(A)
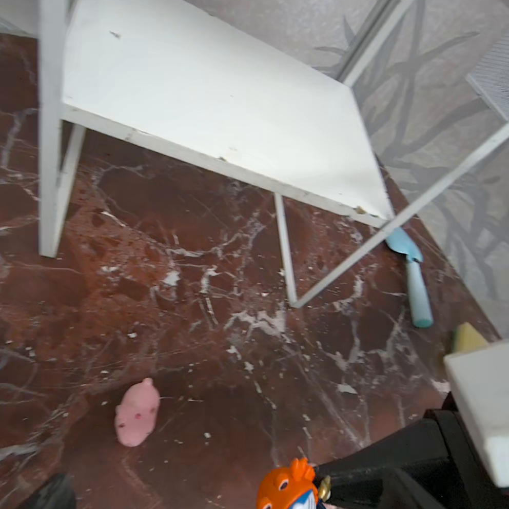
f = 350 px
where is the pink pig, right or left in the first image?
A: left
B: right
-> A
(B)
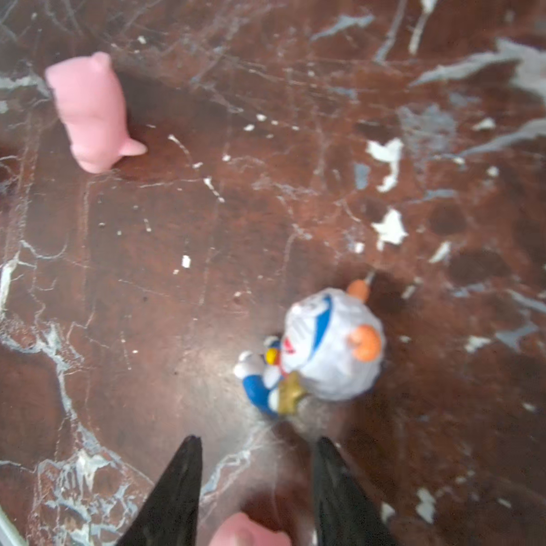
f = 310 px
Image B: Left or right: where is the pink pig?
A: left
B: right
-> A
